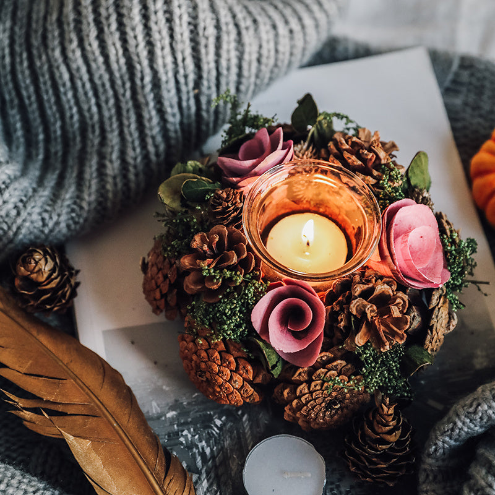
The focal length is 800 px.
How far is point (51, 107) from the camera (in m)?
0.440
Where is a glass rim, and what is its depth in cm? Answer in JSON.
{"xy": [283, 175], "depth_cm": 36.9}
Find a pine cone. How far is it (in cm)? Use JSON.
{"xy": [319, 393], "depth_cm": 36.4}
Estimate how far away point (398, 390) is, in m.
0.367
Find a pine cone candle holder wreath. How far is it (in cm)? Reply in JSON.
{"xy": [306, 307], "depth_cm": 34.3}
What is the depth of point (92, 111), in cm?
43.5
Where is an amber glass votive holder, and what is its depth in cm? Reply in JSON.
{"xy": [318, 200], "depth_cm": 38.6}
